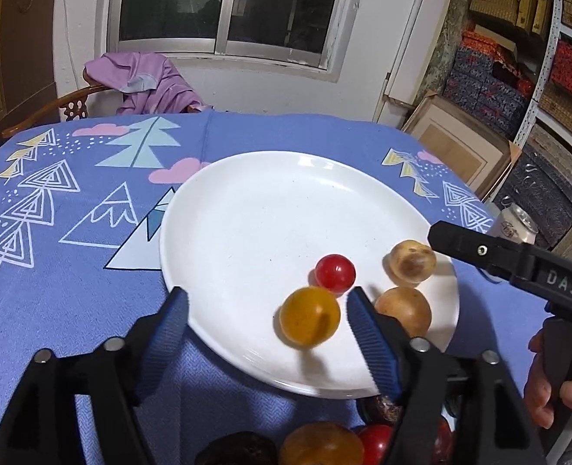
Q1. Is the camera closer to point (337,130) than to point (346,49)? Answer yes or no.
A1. yes

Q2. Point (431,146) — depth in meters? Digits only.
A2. 1.183

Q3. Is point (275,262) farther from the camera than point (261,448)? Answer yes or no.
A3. yes

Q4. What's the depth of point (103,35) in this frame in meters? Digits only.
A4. 0.742

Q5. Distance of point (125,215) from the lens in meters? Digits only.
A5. 0.218

